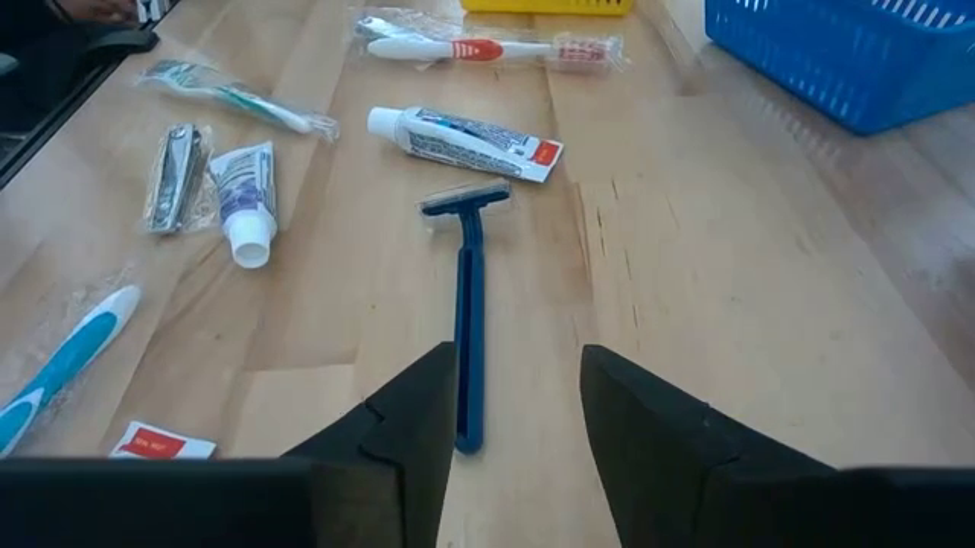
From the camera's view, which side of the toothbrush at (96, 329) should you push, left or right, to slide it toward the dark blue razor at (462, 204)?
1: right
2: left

2

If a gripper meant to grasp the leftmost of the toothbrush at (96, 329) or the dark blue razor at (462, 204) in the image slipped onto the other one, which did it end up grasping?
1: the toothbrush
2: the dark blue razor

2

